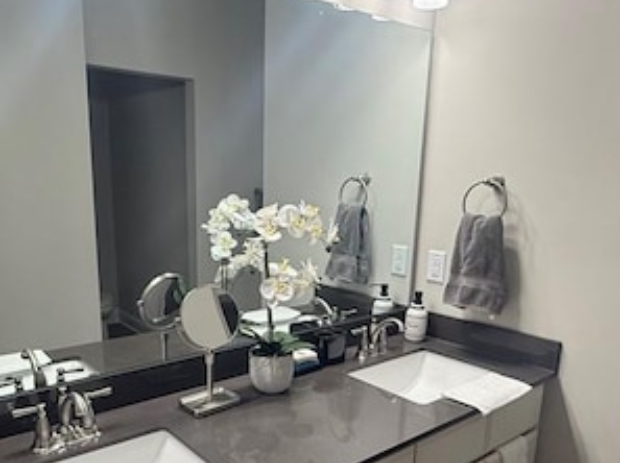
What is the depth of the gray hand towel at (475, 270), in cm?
182.0
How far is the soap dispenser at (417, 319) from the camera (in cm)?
203.9
